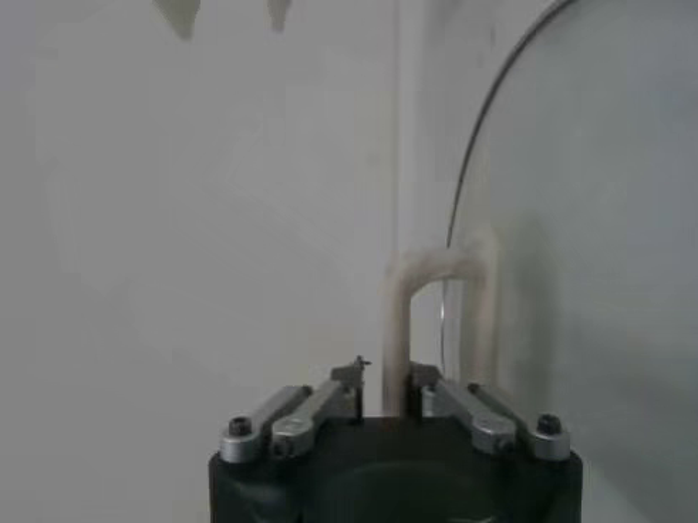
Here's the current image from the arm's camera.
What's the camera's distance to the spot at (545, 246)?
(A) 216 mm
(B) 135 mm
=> A
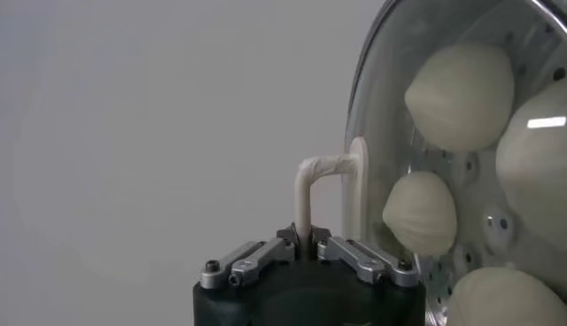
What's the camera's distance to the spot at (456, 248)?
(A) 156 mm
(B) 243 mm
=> B
